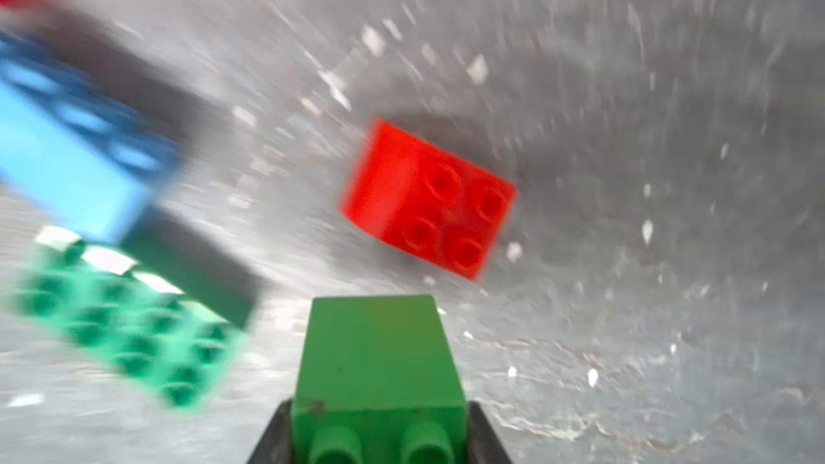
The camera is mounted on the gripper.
Q1. I'm curious how long the square red brick seen at <429, 199> is.
(A) 9.0 centimeters
(B) 4.9 centimeters
(C) 16.3 centimeters
A1. B

Q2. Depth reading at the small green brick seen at <379, 357>?
(A) 3.0 centimeters
(B) 4.3 centimeters
(C) 9.1 centimeters
(D) 6.3 centimeters
A2. C

Q3. The square red brick seen at <429, 199> width?
(A) 3.2 centimeters
(B) 1.6 centimeters
A3. A

